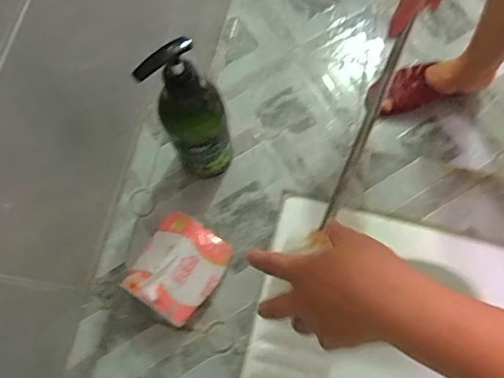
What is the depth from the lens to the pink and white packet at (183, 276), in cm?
59.8
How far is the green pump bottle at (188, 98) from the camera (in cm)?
54.0
